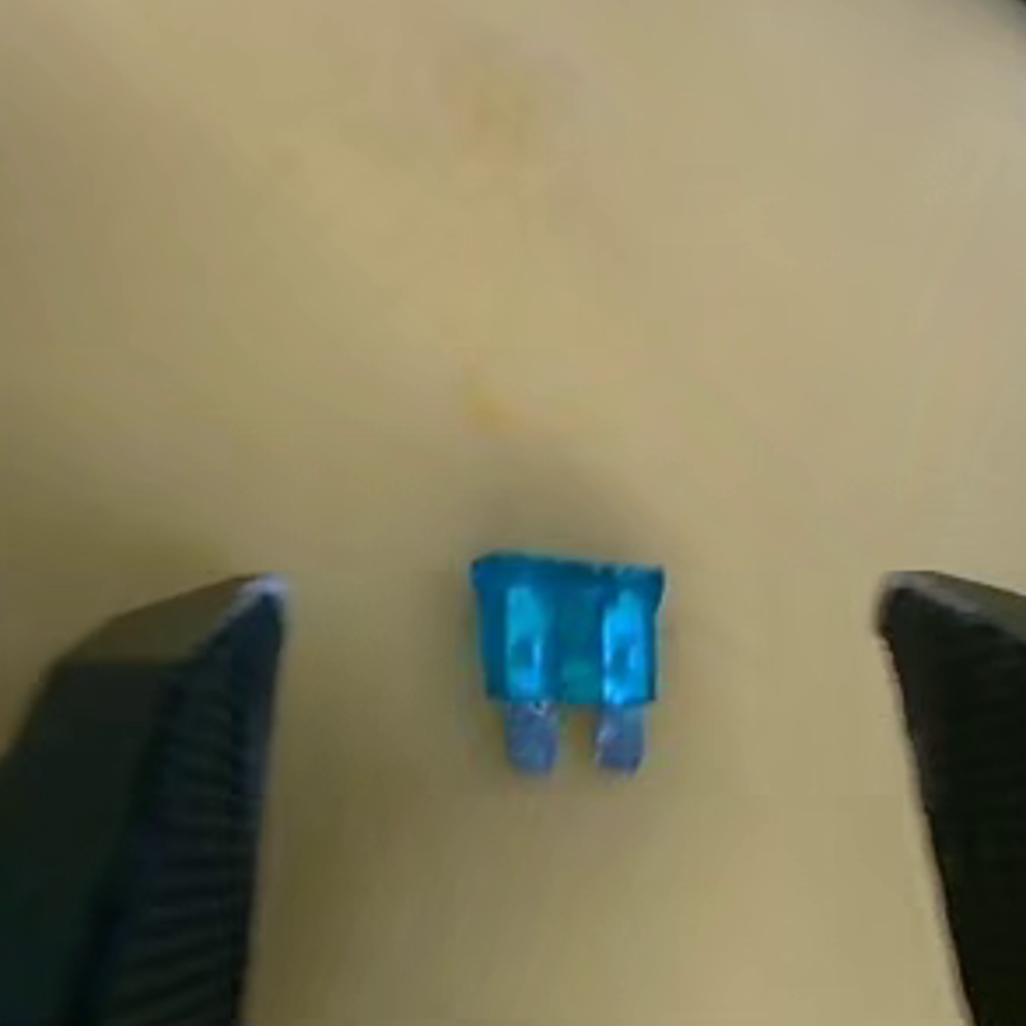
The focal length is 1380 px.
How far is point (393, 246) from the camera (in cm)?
13.0
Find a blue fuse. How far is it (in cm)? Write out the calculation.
Location: (569, 628)
Endpoints: (484, 663), (656, 663)
Span in pixels = 656 - 484 = 172 px
Real span ≈ 1.5 cm
Distance from the camera = focal length × real span / span in pixels = 1380 × 1.5 / 172 = 12.0 cm
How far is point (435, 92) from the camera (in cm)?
13.7
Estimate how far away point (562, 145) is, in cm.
14.5
